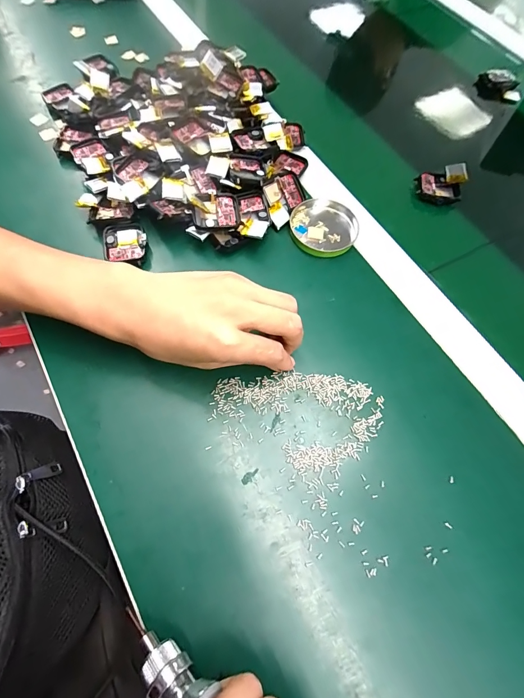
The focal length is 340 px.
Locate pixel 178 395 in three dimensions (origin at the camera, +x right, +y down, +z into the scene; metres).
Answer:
(-0.067, 0.037, 0.265)

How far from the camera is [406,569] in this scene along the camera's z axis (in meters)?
0.226

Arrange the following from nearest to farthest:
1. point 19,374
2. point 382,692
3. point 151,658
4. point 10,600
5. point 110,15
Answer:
point 151,658 < point 382,692 < point 10,600 < point 110,15 < point 19,374

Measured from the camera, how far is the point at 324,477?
24.7 cm

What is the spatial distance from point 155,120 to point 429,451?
0.390 metres

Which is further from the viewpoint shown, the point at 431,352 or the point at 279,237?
the point at 279,237

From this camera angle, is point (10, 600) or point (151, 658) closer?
point (151, 658)

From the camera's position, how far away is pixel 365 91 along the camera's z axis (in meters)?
1.148

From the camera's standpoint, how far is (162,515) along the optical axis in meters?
0.228

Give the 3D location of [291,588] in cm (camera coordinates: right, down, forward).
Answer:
(1.9, 15.5, 21.7)

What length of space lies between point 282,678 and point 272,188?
38.6cm

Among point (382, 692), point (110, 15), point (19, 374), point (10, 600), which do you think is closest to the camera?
point (382, 692)

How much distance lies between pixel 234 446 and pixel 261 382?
0.179 ft

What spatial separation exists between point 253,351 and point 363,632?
7.41 inches

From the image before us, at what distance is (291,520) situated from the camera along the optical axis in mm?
233

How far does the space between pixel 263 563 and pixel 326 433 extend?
3.90 inches

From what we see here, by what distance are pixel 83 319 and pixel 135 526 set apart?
0.477 ft

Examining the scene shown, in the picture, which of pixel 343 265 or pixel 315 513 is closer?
pixel 315 513

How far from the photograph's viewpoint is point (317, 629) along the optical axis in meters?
0.208

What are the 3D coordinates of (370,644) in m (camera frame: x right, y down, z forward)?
(0.067, 0.183, 0.207)

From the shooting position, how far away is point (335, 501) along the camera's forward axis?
24.1cm

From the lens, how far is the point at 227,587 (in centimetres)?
21.4

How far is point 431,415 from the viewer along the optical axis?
27.2cm
